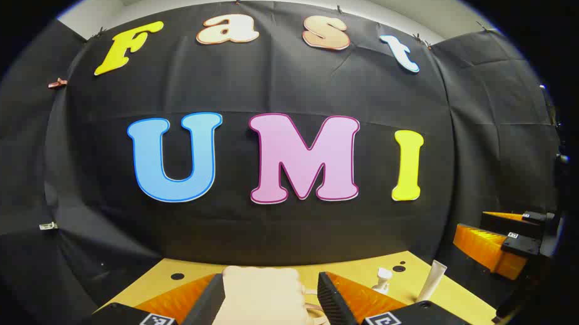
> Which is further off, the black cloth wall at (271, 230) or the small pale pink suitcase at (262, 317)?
the black cloth wall
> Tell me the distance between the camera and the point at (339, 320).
7.4 centimeters
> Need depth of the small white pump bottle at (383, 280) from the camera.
35.5 centimeters
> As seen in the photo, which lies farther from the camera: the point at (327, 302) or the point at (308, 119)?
the point at (308, 119)
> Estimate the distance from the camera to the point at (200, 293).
9.3 centimeters
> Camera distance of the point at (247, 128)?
65.9 centimeters
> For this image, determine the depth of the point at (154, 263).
64.4 centimeters
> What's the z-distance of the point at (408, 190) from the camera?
73.7 centimeters
